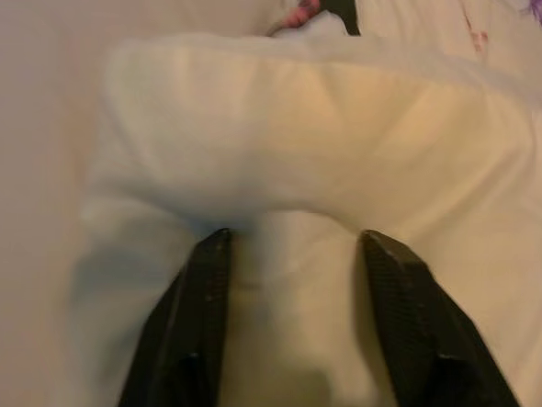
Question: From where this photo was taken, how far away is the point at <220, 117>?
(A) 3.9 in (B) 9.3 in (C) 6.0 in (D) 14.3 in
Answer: A

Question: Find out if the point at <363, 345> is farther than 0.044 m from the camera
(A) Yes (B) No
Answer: A

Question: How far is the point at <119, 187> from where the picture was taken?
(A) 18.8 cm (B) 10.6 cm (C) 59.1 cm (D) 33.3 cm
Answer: B

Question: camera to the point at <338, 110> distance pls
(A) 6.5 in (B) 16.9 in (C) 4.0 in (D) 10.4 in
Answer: C

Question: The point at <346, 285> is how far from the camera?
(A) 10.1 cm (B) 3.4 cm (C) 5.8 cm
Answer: A

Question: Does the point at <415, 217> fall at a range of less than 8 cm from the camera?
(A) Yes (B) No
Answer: B

